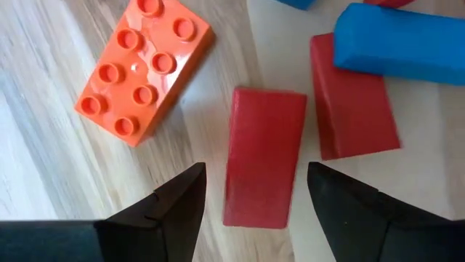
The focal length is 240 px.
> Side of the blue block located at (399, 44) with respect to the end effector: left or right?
right
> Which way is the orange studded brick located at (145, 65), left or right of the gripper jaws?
left
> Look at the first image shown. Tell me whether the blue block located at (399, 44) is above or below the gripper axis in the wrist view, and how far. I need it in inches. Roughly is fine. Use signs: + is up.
+2
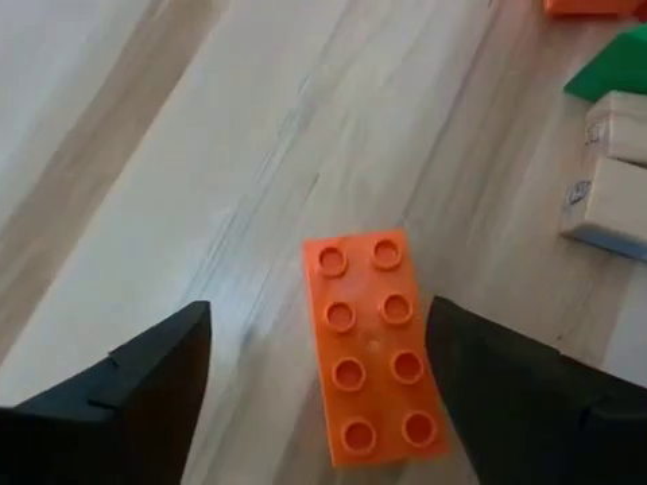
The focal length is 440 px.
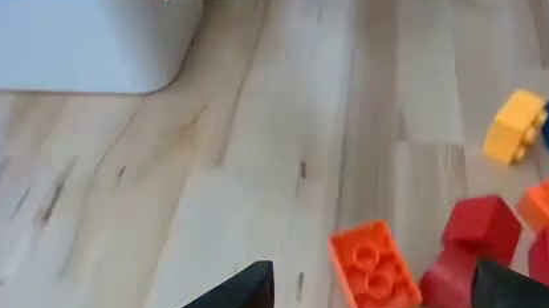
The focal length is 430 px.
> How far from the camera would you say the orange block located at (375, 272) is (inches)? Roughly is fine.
8
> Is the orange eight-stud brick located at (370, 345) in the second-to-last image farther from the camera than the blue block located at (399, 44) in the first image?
Yep
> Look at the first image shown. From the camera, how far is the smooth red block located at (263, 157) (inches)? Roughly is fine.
4
